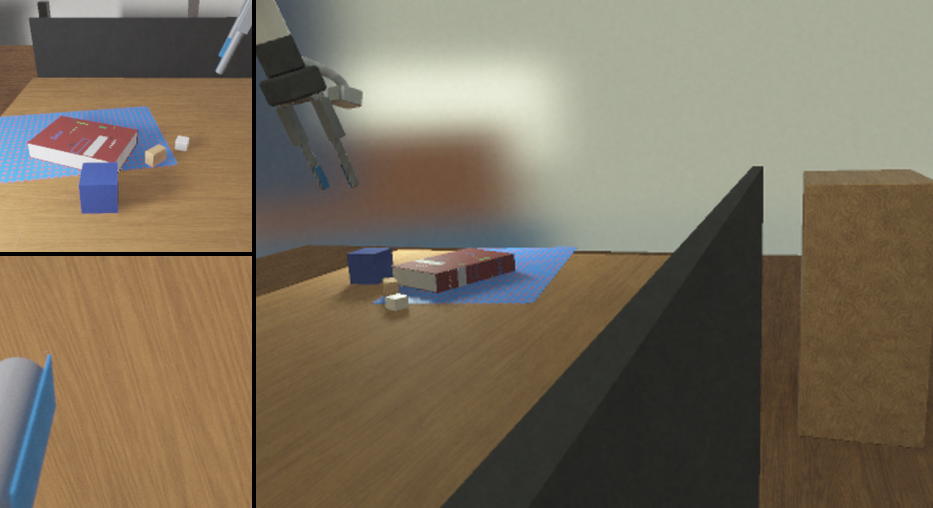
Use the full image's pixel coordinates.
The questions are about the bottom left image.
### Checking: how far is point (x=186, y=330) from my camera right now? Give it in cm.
Maybe 31.1 centimetres.

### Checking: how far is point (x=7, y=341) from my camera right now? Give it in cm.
Maybe 31.1 centimetres.

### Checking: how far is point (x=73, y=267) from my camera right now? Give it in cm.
Maybe 30.1 centimetres.

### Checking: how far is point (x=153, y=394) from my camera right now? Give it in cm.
Maybe 32.0 centimetres.

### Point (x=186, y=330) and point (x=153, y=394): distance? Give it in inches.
It's about 1.4 inches.

